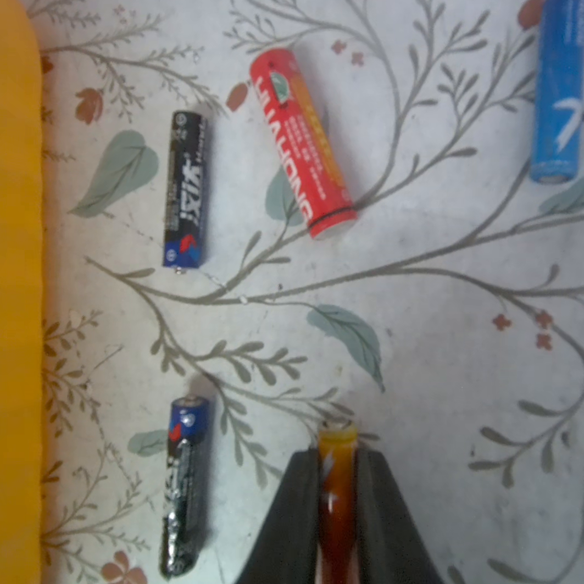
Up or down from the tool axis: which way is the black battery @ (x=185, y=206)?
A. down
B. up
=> B
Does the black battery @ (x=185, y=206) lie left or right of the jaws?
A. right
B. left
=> B
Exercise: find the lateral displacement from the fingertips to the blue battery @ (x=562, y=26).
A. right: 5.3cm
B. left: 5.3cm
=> A
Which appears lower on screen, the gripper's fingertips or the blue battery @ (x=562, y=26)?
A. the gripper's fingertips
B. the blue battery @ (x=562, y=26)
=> A
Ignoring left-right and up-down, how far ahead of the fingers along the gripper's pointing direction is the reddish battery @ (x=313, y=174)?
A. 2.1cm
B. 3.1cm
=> B
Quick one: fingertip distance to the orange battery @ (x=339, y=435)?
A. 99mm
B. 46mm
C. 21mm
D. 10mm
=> D
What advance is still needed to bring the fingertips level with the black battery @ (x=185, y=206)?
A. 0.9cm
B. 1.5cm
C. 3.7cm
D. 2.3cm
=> C
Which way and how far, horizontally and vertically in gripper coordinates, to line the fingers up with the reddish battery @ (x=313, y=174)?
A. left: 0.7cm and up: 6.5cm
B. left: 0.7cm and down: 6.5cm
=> A
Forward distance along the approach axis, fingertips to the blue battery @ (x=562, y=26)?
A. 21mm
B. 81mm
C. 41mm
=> C
